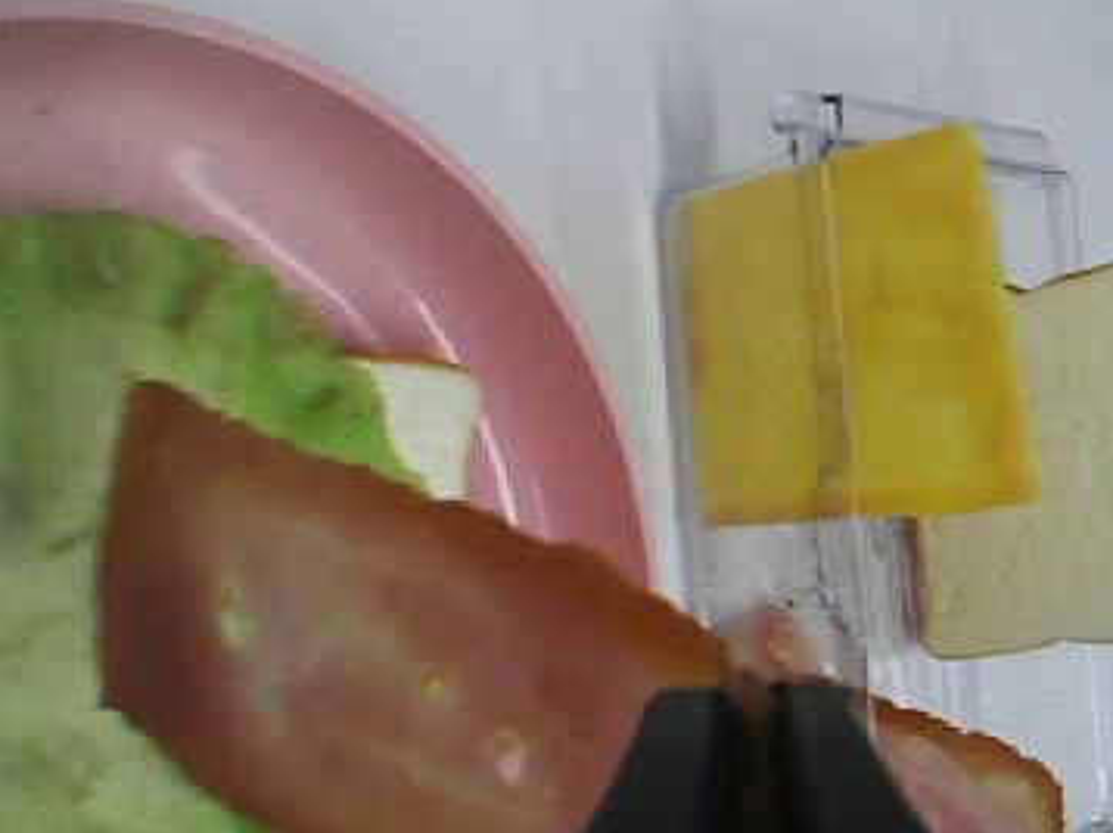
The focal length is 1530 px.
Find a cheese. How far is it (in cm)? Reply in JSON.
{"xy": [850, 309], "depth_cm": 33.1}
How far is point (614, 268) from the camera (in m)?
0.354
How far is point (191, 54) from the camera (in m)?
0.234
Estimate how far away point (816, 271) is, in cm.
33.5
